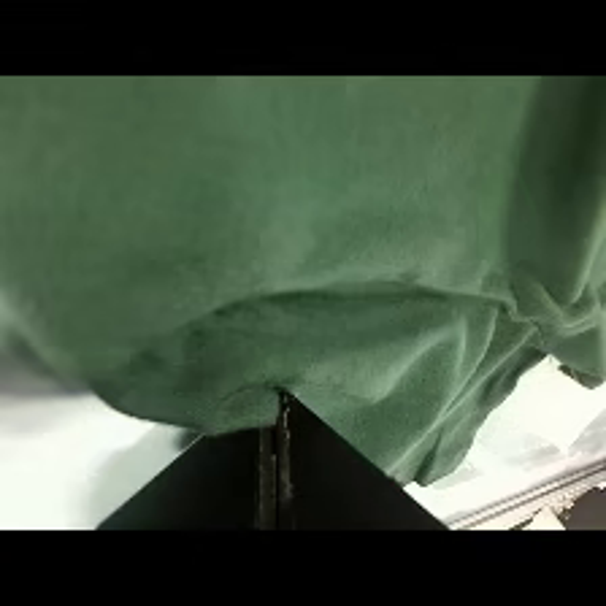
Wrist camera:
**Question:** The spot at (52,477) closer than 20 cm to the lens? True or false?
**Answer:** true

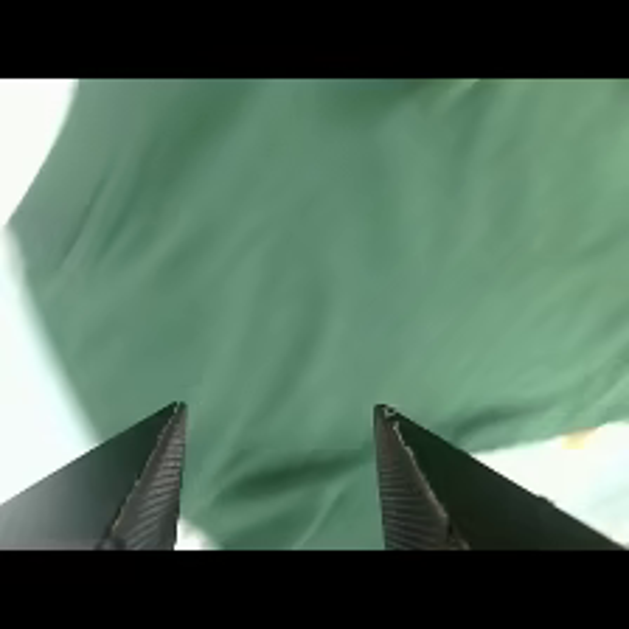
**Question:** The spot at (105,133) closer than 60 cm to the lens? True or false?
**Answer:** true

